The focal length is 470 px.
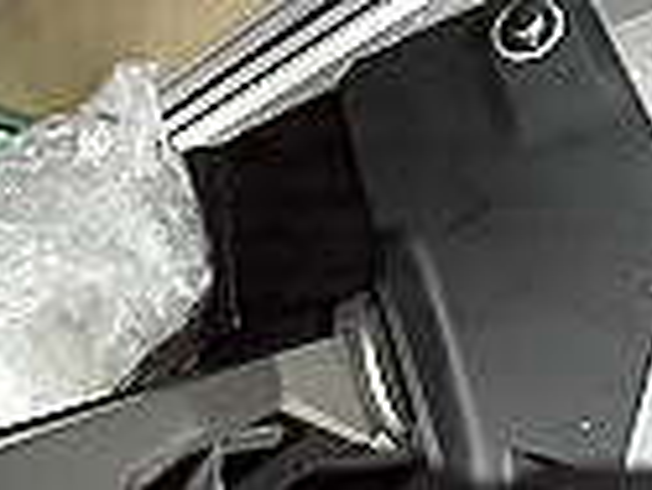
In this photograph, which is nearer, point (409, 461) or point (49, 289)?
point (49, 289)

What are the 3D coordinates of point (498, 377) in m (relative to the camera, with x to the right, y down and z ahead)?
(0.136, 0.106, 0.383)

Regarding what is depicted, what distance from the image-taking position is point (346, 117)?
0.479 m

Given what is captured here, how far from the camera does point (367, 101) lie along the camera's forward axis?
1.546 ft

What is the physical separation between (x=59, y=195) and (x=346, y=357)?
223 mm

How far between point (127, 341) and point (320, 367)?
13.8 centimetres

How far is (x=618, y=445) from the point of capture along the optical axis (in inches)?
13.86

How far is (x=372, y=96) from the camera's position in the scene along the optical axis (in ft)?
1.541

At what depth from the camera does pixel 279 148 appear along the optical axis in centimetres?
51.6

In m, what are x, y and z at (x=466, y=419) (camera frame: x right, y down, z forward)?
(0.113, 0.141, 0.385)

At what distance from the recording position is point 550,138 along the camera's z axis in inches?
15.66

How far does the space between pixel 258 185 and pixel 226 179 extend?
49 mm

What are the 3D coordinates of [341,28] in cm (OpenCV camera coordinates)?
(2.3, -32.8, 71.3)

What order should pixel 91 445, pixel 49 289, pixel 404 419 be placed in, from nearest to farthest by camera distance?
pixel 91 445
pixel 49 289
pixel 404 419

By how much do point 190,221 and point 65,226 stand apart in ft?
0.263

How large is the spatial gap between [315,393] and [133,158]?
199 mm

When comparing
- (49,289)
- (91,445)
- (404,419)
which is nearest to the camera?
(91,445)

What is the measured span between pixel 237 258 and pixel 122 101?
0.232m

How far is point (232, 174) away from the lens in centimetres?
54.5

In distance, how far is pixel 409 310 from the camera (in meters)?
0.412

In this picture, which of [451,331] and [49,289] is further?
[451,331]

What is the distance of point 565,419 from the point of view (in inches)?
14.38
